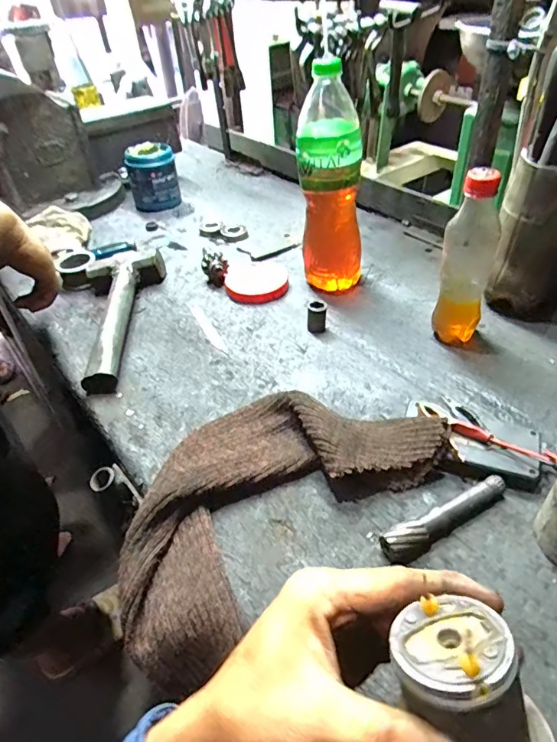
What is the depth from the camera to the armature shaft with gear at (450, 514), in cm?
38.0
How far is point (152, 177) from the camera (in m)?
0.870
